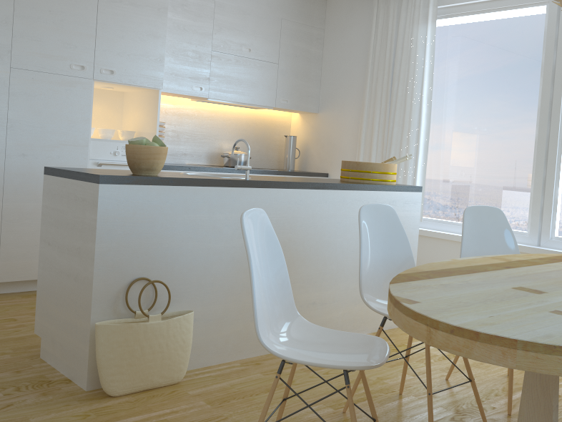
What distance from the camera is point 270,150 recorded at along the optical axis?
658 cm

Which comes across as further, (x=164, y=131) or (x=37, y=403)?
(x=164, y=131)

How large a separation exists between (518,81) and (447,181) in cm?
100

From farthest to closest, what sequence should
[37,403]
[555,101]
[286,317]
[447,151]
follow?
1. [447,151]
2. [555,101]
3. [37,403]
4. [286,317]

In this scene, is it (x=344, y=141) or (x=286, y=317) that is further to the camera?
(x=344, y=141)

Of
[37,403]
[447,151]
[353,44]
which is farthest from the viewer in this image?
[353,44]

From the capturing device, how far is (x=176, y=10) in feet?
16.9

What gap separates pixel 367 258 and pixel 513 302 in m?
1.05

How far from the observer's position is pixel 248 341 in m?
3.41

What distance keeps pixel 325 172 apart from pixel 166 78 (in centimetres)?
198

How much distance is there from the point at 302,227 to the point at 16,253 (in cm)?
207

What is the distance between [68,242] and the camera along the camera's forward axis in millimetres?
2916

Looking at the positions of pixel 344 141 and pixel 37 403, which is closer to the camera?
pixel 37 403

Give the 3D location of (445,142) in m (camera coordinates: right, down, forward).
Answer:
(1.41, -0.59, 5.49)

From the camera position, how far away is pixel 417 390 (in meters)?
3.17

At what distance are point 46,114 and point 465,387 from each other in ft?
10.4

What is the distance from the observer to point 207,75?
5449mm

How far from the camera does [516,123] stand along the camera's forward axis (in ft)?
16.5

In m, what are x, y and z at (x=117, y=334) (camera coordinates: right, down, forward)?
(-0.70, 0.53, 2.71)

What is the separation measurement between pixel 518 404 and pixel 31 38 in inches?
144

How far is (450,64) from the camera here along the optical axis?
214 inches

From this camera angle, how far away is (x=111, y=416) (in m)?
2.55

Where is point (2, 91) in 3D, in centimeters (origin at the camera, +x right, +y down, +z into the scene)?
(-185, -79, 408)
